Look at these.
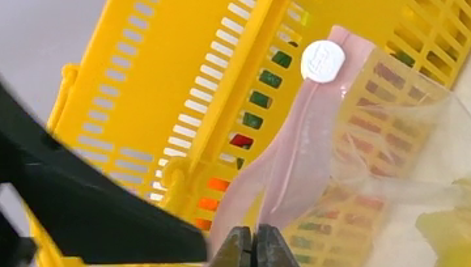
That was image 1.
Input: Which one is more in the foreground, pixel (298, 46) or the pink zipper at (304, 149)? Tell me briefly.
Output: The pink zipper at (304, 149), by the look of it.
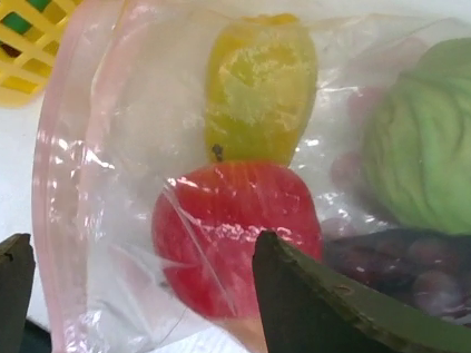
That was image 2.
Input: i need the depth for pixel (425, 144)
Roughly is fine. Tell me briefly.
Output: Approximately 216 millimetres.
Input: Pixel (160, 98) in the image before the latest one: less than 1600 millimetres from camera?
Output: Yep.
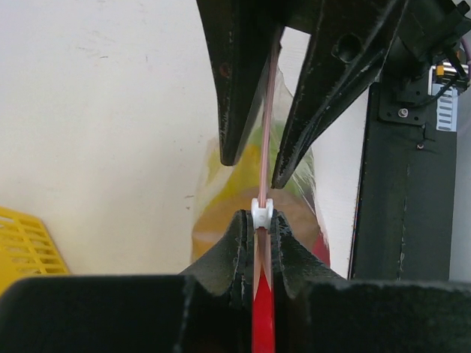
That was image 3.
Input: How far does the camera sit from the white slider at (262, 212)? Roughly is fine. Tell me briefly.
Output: 138 millimetres, roughly.
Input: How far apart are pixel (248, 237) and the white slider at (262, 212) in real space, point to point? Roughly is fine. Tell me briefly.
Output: Roughly 28 millimetres in a straight line.
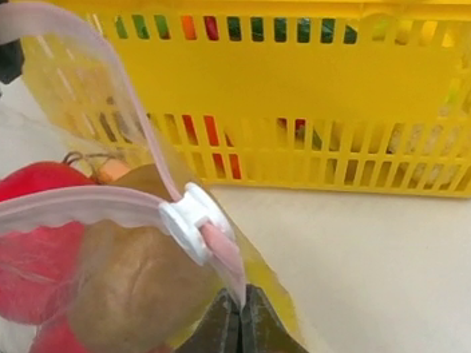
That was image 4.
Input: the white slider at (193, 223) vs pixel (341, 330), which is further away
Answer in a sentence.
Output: Pixel (341, 330), it's more distant.
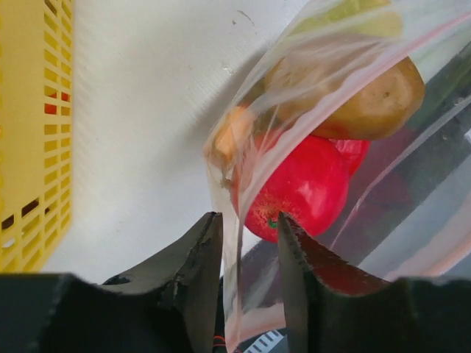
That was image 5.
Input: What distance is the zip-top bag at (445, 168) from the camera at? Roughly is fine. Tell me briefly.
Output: Roughly 468 millimetres.
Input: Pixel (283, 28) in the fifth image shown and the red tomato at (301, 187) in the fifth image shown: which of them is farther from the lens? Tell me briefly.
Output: pixel (283, 28) in the fifth image shown
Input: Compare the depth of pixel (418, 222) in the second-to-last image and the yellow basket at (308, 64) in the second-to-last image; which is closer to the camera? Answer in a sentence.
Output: That would be the yellow basket at (308, 64) in the second-to-last image.
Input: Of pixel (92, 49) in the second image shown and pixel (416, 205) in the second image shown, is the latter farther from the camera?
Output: Yep.
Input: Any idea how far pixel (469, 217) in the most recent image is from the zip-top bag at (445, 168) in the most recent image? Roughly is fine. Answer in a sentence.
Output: The distance is about 94 millimetres.
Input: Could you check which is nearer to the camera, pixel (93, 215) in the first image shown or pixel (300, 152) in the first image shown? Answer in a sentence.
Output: The closer one is pixel (300, 152) in the first image shown.
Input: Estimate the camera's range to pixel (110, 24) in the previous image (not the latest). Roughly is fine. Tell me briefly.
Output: About 401 millimetres from the camera.
